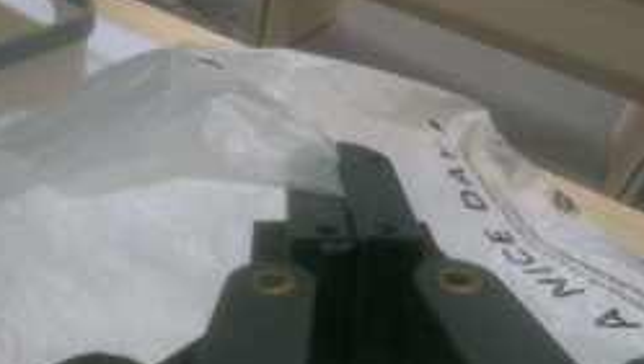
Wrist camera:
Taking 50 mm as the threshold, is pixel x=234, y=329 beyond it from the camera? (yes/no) yes
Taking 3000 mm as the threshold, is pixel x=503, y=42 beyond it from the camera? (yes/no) no
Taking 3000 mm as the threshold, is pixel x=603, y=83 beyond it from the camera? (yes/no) no
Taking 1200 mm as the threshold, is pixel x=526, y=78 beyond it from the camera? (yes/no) yes
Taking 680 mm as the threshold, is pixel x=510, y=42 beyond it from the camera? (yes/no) yes
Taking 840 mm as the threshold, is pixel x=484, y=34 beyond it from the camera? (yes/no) yes
